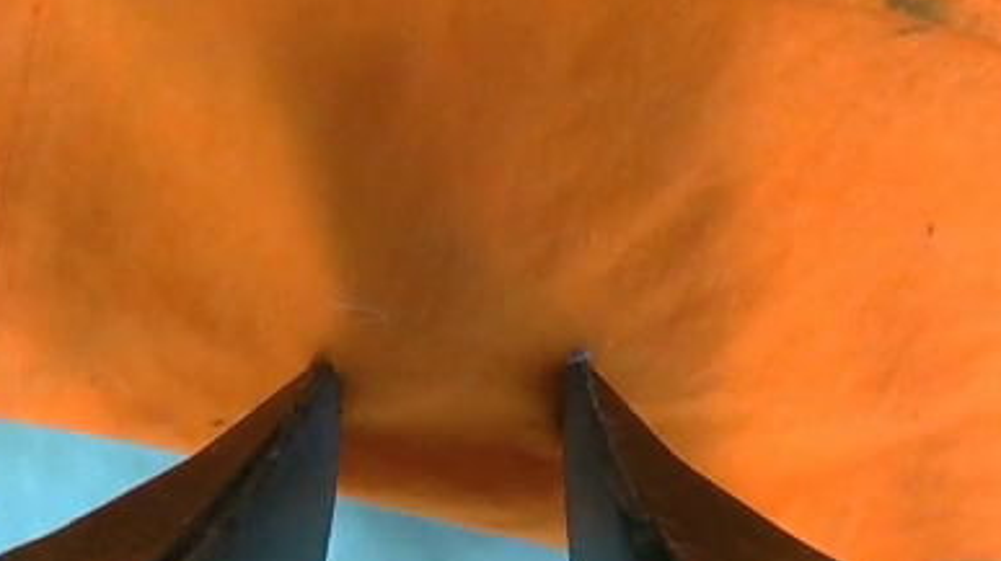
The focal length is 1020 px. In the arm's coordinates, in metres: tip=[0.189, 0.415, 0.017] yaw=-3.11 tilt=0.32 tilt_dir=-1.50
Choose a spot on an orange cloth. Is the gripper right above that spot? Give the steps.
Orange cloth: pixel (782, 29)
Where the gripper would land: (447, 389)
Error right in the picture: about 0.041 m
Error up in the picture: about 0.055 m
Picture right, in the arm's axes = (cos(yaw), sin(yaw)) = (cos(-3.11), sin(-3.11)) = (-1.000, -0.032)
Picture up, in the arm's axes = (-sin(yaw), cos(yaw)) = (0.032, -1.000)
Move = error right * picture right + error up * picture up = 0.041 * (-1.000, -0.032) + 0.055 * (0.032, -1.000) = (-0.039, -0.056) m
Target = tip + move = (0.189, 0.415) + (-0.039, -0.056) = (0.150, 0.359) m
Length of the move = sqrt((-0.039)^2 + (-0.056)^2) = 0.068 m
Lined up (within 0.02 m)? 0.068 >= 0.02, so no
